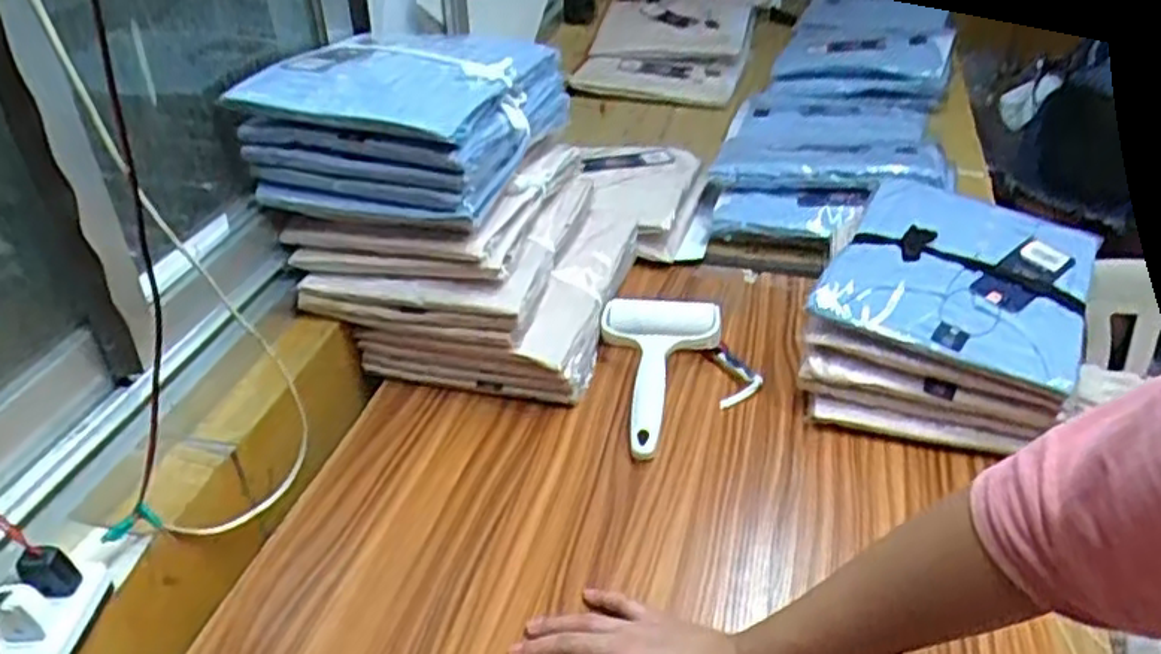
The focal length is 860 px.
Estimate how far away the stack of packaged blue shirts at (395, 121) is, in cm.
80.2
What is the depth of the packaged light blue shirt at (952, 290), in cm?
78.5
